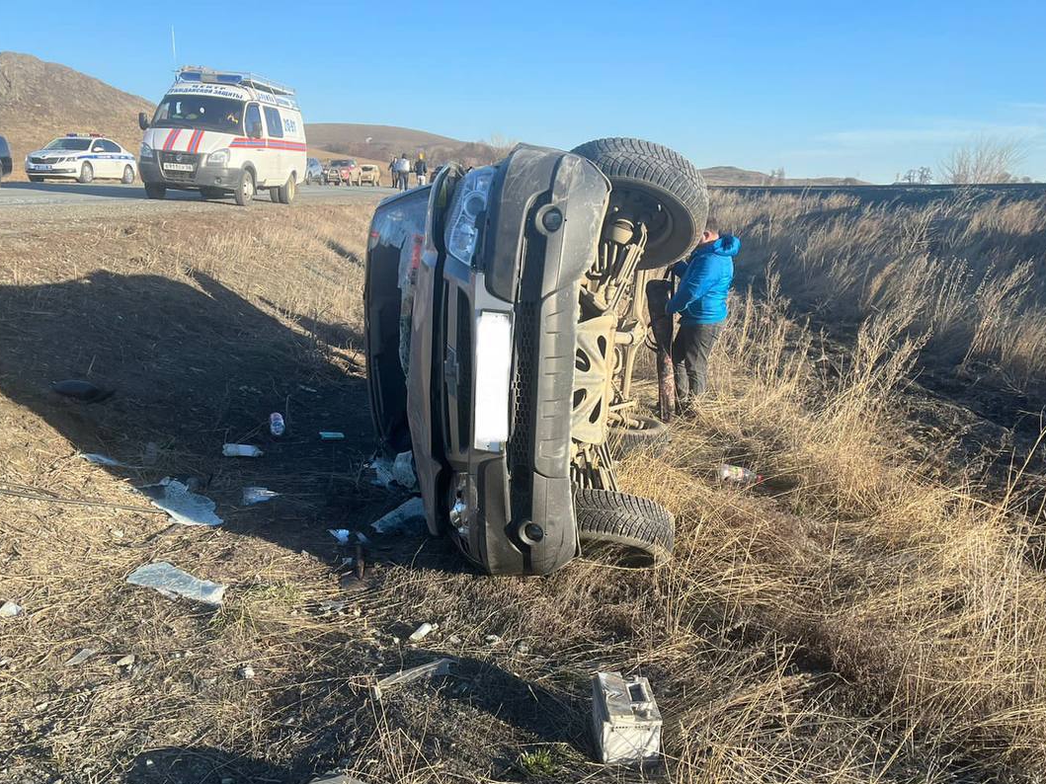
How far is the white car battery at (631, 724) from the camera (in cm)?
271.9
